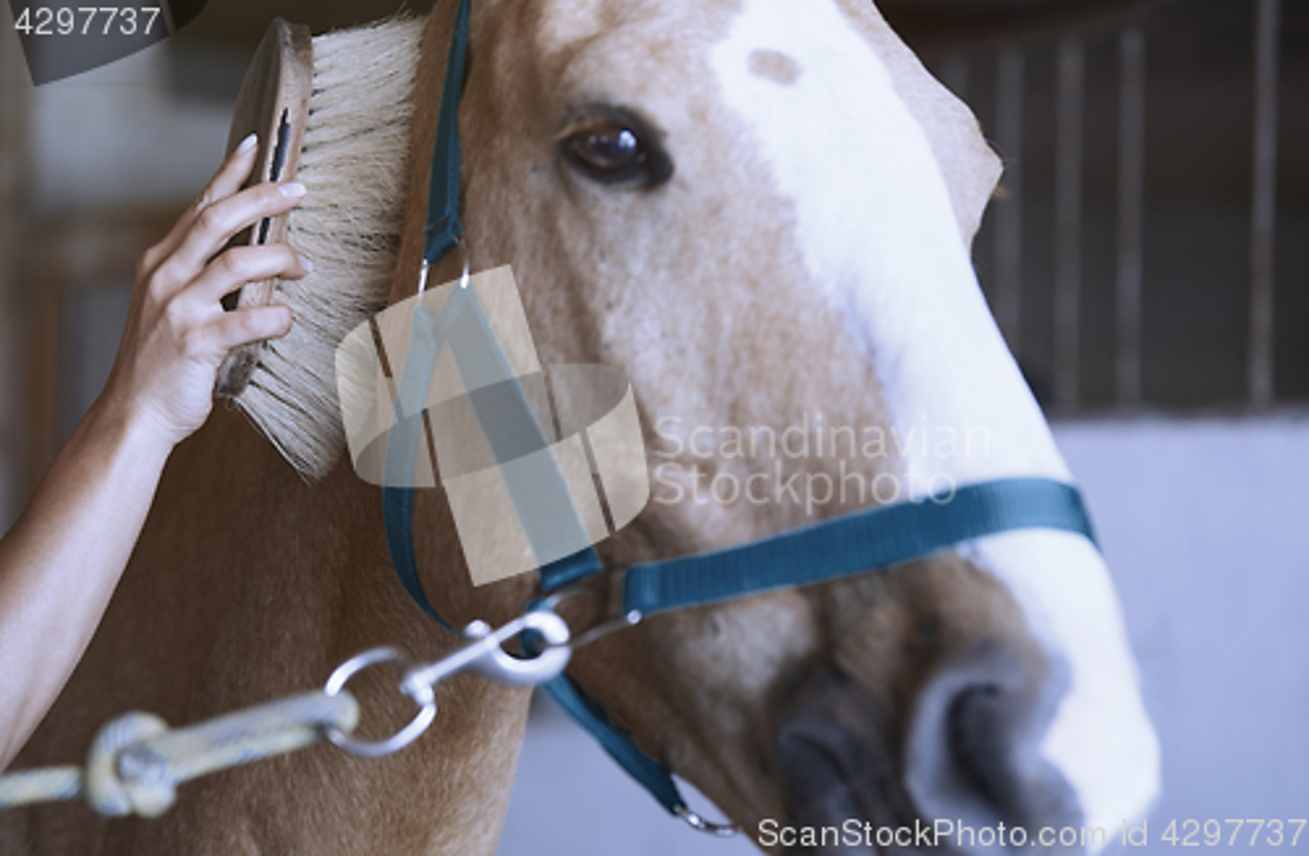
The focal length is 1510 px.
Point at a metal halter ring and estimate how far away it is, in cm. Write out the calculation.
Position in the image: (409, 689)
Edge pixels: (362, 655), (399, 749)
Apparent size = √((399 − 362)² + (749 − 655)²) = 101 px
Actual size ≈ 3.8 cm
Depth = focal length × actual size / apparent size = 1510 × 3.8 / 101 = 56.8 cm
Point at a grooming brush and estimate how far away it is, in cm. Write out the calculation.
Position in the image: (336, 218)
Edge pixels: (294, 464), (352, 30)
Apparent size = √((352 − 294)² + (464 − 30)²) = 438 px
Actual size ≈ 20.9 cm
Depth = focal length × actual size / apparent size = 1510 × 20.9 / 438 = 72.1 cm
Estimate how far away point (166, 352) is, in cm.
64.9
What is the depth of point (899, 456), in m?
0.553
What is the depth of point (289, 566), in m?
0.734
